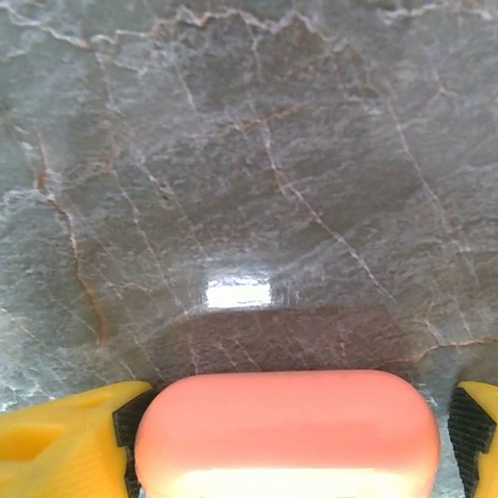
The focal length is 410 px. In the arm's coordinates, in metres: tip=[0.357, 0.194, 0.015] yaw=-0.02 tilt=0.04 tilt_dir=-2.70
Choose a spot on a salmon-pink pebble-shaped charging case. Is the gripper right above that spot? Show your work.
Salmon-pink pebble-shaped charging case: at (345, 434)
Going straight down, the gripper lands at: (301, 399)
Offset right in the picture: about 0.008 m
Offset up in the picture: about 0.010 m (measured parallel to the ground, though from here the point appears below the landing spot)
Picture right, in the arm's axes = (cos(yaw), sin(yaw)) = (cos(-0.02), sin(-0.02)) = (1.000, -0.020)
Picture up, in the arm's axes = (-sin(yaw), cos(yaw)) = (0.020, 1.000)
Move = offset right * picture right + offset up * picture up = 0.008 * (1.000, -0.020) + 0.010 * (0.020, 1.000) = (0.008, 0.010) m
Target = tip + move = (0.357, 0.194) + (0.008, 0.010) = (0.365, 0.204) m
Distance to move = sqrt(0.008^2 + 0.010^2) = 0.013 m
Lined up (within 0.02 m)? 0.013 < 0.02, so yes
